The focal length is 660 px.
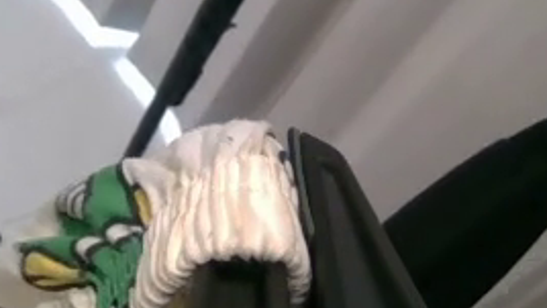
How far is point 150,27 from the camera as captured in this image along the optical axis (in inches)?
53.42

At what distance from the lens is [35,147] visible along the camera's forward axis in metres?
1.227

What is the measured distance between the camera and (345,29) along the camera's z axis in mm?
1118

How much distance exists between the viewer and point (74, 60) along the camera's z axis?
142.3cm

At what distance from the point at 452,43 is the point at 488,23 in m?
0.062

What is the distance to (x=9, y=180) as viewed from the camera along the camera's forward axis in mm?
1156

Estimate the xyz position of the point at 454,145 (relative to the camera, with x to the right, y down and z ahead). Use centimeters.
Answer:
(27.4, -1.2, 103.8)

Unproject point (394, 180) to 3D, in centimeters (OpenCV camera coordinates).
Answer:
(19.7, 4.5, 111.0)

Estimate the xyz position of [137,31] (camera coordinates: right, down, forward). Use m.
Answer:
(-0.289, -0.257, 1.386)

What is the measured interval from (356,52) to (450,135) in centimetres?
21.1

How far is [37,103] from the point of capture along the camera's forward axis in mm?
1298

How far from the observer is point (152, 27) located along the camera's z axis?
53.26 inches

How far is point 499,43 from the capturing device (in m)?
0.966

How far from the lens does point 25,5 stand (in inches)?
57.13
